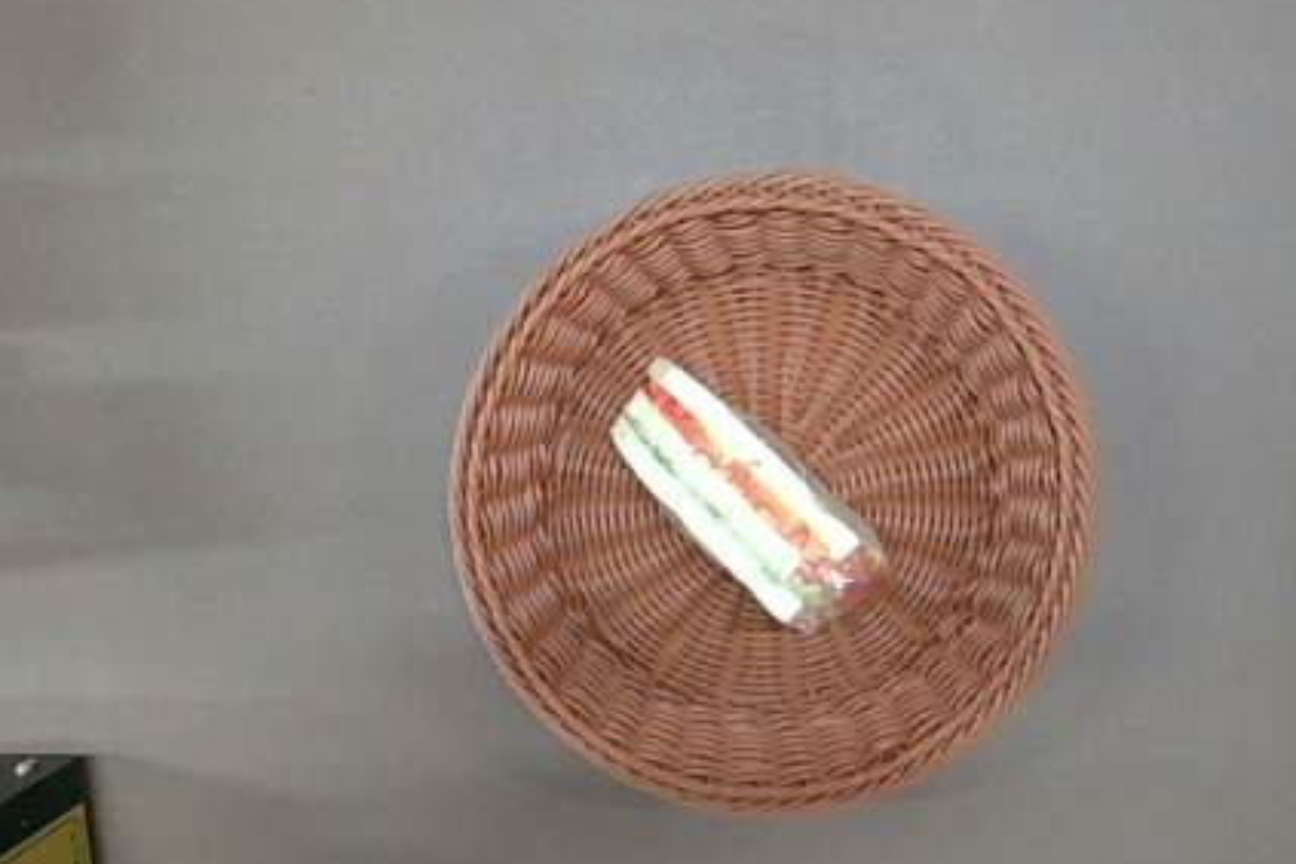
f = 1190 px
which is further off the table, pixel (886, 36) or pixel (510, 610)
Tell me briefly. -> The one that's higher is pixel (510, 610).
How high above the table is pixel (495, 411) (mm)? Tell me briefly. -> Pixel (495, 411) is 52 mm above the table.
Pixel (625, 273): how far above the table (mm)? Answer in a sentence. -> Relative to the table, the height of pixel (625, 273) is 37 mm.
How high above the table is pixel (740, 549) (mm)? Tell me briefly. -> Measured up from the table, pixel (740, 549) is at 110 mm.
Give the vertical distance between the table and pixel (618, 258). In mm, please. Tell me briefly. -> Measured up from the table, pixel (618, 258) is at 46 mm.
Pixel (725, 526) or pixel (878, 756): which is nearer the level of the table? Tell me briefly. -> Of pixel (725, 526) and pixel (878, 756), pixel (878, 756) is lower.
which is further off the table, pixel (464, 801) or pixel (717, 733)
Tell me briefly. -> The one that's higher is pixel (717, 733).
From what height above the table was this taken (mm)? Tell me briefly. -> The lens's height over the table is 598 mm.
